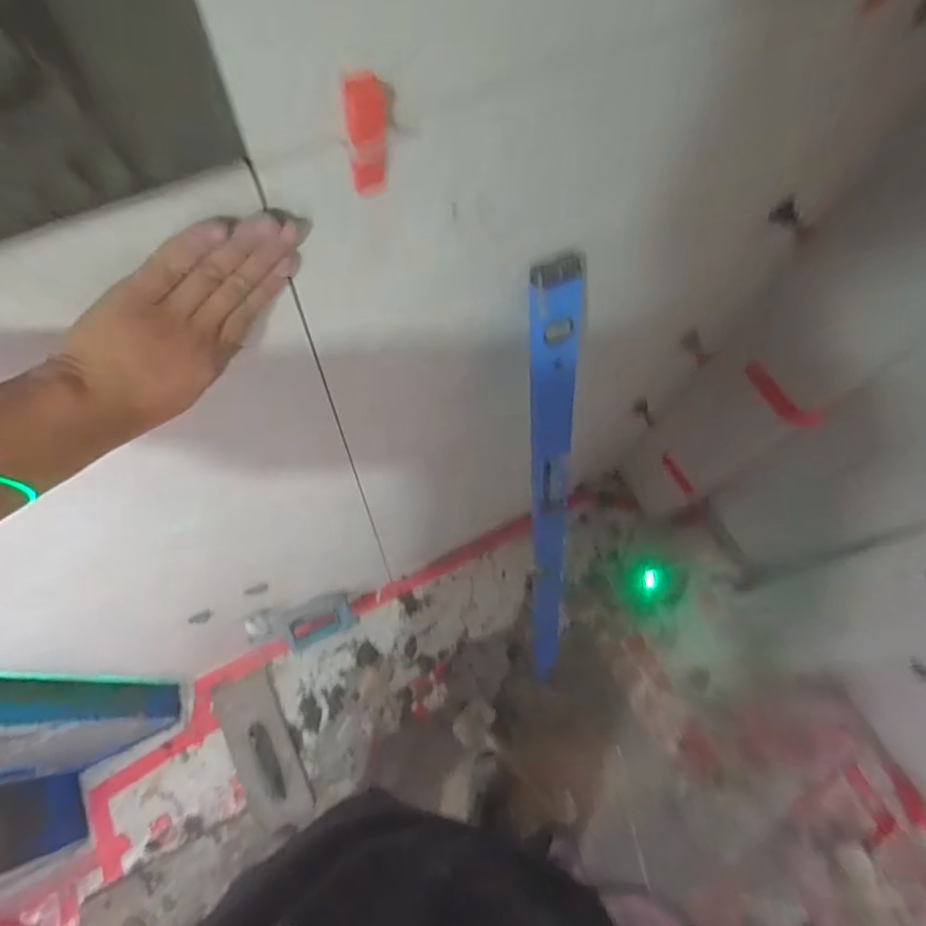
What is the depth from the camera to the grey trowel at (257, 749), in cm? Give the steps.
Edge pixels: (237, 679), (292, 827)
Actual size across the line of sight: about 39.2 cm
Size in pixels = sqrt((292 - 237)^2 + (827 - 679)^2) = 158 px
Focal length: about 560 px
Distance from the camera = focal length * actual size / size in pixels = 560 * 39.2 / 158 = 138.9 cm
